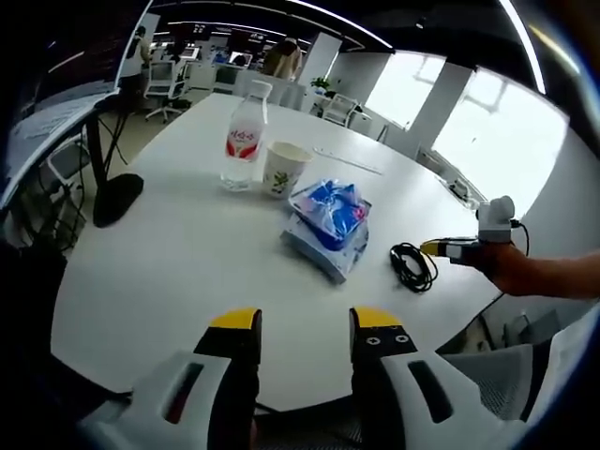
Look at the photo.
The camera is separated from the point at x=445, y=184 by 138.5 cm.
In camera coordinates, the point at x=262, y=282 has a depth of 21.2 cm.
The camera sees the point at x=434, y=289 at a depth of 31.5 cm.
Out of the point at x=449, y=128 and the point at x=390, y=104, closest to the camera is the point at x=449, y=128.
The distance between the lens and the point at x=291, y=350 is 16.7 cm.
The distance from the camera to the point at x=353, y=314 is 9.9 cm.
